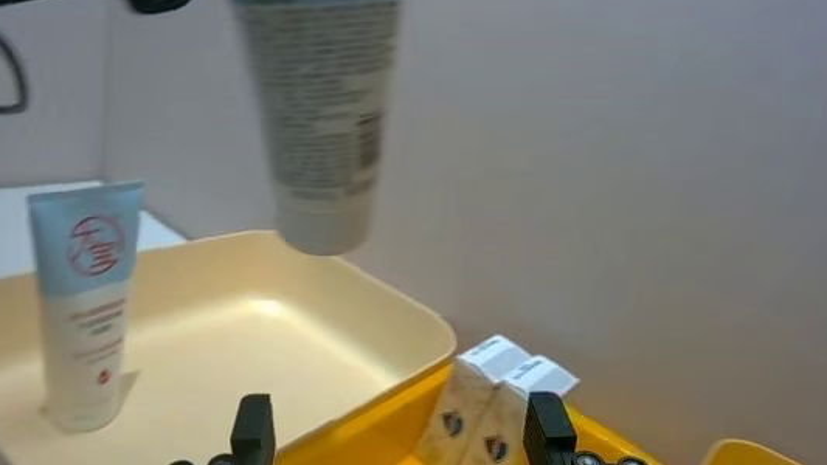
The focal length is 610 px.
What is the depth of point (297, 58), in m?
0.213
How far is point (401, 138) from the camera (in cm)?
52.3
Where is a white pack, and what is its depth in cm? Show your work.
Location: (481, 368)
Endpoints: (424, 463), (505, 338)
Span in pixels = √((505 − 424)² + (463 − 338)²) = 149 px
Actual span ≈ 11.4 cm
Distance = focal length × actual span / span in pixels = 610 × 11.4 / 149 = 46.7 cm
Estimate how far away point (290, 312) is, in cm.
62.6
